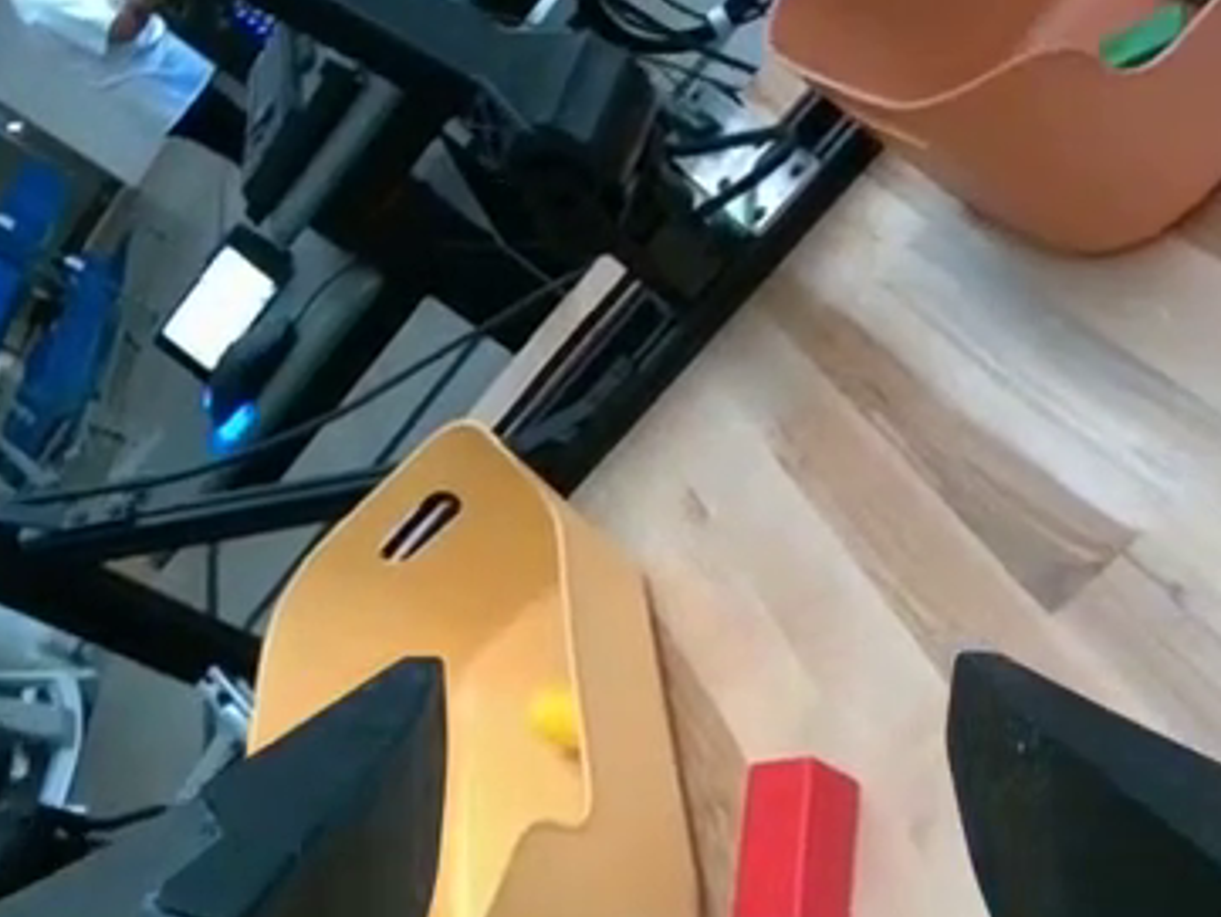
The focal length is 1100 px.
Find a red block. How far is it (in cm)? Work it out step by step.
Position in the image: (793, 847)
Edges: (742, 847), (853, 855)
Size in the image = √((853 - 742)² + (855 - 847)²) = 111 px
True size ≈ 4.0 cm
Distance = focal length · true size / size in the image = 1100 · 4.0 / 111 = 39.6 cm
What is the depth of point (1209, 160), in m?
0.396
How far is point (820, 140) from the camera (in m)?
0.608
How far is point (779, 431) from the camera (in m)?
0.547
